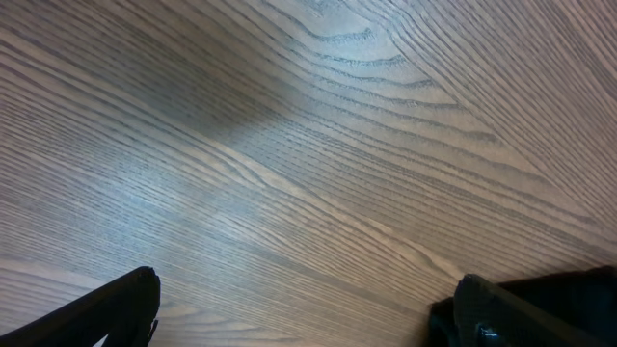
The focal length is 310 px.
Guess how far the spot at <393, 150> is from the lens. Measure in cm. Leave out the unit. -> 25.3
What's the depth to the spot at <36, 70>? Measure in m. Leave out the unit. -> 0.185
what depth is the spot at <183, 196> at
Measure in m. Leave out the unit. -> 0.240
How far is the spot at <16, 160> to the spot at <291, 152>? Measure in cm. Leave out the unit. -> 18.4
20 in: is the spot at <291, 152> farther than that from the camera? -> no
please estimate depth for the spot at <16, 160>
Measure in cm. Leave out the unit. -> 20.7
